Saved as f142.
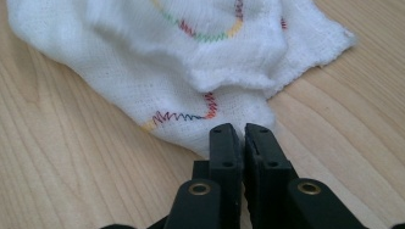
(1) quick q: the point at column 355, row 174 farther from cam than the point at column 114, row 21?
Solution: Yes.
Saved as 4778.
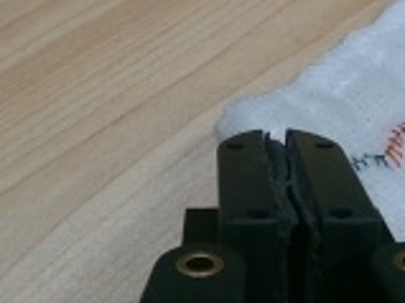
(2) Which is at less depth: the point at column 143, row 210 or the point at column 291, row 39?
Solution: The point at column 143, row 210.
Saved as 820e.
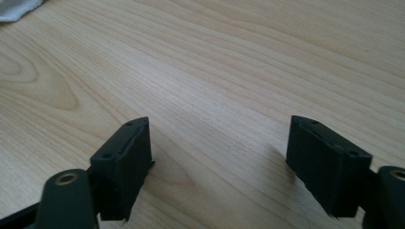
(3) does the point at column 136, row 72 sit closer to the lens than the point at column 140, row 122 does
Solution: No.
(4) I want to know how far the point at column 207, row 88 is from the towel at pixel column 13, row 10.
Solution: 16.0 centimetres.
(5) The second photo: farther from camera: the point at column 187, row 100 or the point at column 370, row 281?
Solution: The point at column 187, row 100.
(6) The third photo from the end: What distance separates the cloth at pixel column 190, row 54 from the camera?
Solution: 10.3 centimetres.
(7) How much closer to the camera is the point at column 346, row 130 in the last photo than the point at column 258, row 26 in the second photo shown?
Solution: 5.0 centimetres.
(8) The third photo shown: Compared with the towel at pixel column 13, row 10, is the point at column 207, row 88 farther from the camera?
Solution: No.
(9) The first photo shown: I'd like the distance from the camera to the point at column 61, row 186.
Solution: 11.3 centimetres.
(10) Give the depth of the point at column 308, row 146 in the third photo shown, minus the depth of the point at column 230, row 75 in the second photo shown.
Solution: -8.3 centimetres.
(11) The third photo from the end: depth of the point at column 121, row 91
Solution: 9.8 centimetres.
